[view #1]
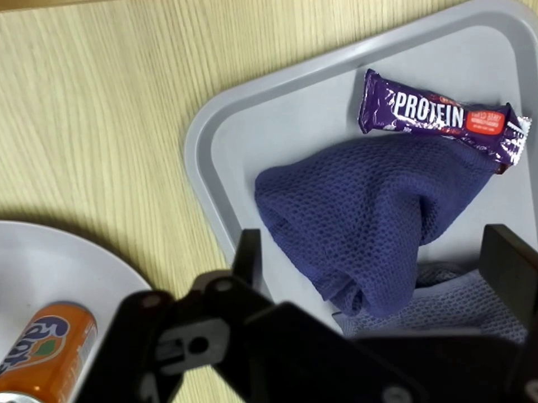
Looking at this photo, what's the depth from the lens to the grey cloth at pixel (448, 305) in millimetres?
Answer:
355 mm
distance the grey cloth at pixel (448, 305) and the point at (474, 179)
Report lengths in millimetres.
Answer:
114 mm
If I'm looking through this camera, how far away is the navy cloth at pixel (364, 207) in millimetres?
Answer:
311 mm
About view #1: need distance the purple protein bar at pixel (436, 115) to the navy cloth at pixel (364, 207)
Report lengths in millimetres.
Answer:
94 mm
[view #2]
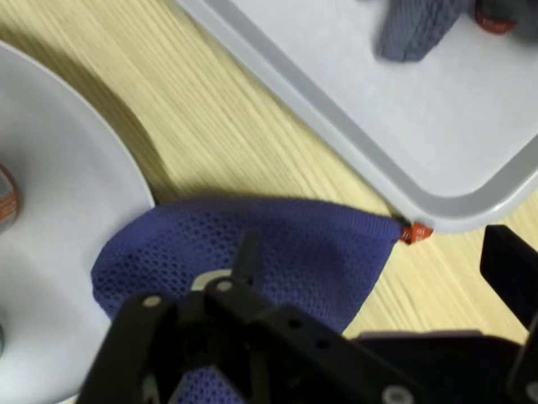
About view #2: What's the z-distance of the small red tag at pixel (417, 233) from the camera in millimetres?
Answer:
268 mm
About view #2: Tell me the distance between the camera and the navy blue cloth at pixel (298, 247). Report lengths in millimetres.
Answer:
253 mm
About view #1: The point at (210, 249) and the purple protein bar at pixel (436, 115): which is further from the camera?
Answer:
The point at (210, 249)
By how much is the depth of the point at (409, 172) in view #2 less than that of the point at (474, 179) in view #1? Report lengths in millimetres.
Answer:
75 mm
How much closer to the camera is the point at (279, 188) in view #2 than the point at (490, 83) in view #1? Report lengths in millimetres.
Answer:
59 mm
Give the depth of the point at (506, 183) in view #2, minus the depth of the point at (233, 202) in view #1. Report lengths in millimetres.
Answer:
-90 mm
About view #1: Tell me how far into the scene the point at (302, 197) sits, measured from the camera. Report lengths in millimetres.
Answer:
312 mm
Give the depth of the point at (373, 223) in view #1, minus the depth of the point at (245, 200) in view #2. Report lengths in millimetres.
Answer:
40 mm
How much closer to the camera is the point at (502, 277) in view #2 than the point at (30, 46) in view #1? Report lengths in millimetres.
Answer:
170 mm
